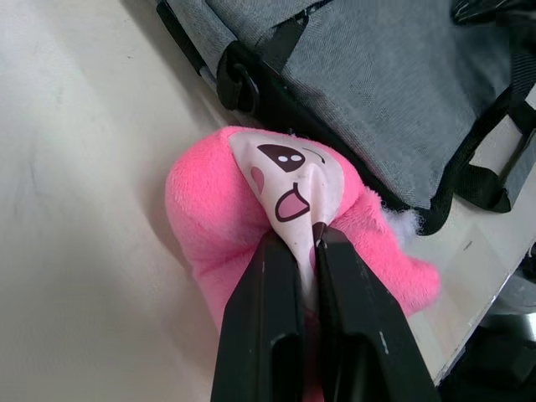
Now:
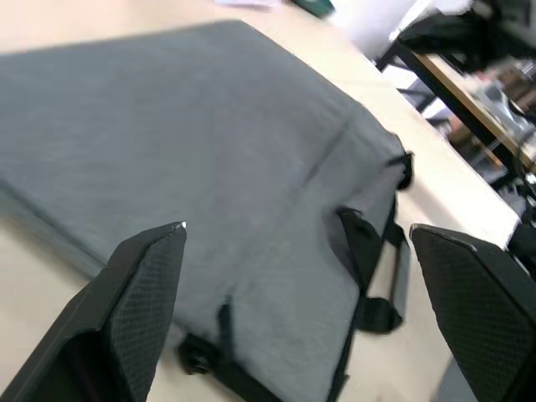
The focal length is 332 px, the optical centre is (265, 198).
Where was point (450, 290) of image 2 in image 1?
on the gripper
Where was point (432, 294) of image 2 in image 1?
on the gripper
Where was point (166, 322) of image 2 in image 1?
on the gripper
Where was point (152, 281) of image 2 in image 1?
on the gripper
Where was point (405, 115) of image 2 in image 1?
out of view
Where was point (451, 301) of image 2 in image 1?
on the gripper
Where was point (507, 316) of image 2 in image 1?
on the gripper
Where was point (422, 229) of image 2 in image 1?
on the gripper
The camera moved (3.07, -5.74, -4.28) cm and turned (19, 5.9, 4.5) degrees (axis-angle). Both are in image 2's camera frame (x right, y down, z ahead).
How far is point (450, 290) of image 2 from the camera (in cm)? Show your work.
Same point in image 1: it moves with the camera, so can't triangulate
Depth ≈ 8.1 cm
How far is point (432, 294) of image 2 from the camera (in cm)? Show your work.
Same point in image 1: it moves with the camera, so can't triangulate
Depth ≈ 9.0 cm
